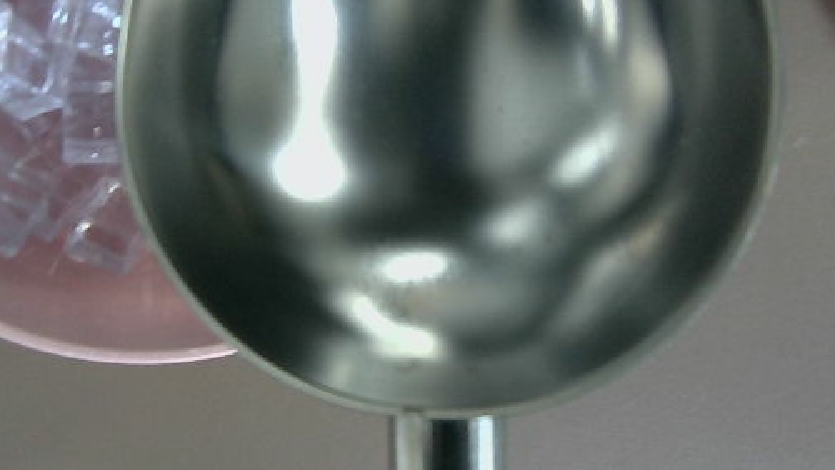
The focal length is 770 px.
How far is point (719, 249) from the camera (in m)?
0.126
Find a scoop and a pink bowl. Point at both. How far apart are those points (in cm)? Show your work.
Scoop: pixel (447, 70), depth ≈ 12.8 cm
Pink bowl: pixel (40, 300), depth ≈ 21.5 cm
Difference in the image plane ≈ 11.6 cm
Depth difference = 21.5 - 12.8 = 8.7 cm
Straight-line distance = √(difference in the image plane² + depth difference²) = √(11.6² + 8.7²) = 14.5 cm
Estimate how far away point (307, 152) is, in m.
0.127
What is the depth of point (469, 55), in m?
0.128
